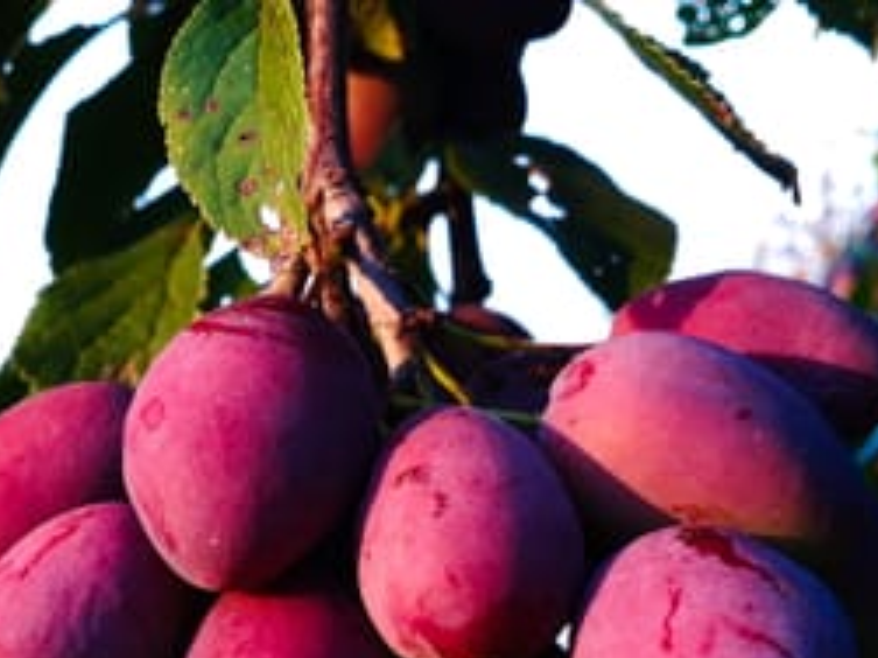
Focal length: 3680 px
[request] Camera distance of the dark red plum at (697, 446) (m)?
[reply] 0.487 m.
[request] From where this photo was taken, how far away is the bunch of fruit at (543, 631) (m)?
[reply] About 0.484 m from the camera.
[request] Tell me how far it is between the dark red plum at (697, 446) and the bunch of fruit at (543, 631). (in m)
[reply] I get 0.032 m.
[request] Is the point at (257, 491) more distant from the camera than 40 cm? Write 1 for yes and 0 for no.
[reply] 1
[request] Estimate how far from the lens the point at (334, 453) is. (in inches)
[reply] Somewhere near 19.4 in.
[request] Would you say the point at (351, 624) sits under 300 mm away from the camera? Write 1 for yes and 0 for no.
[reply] 0
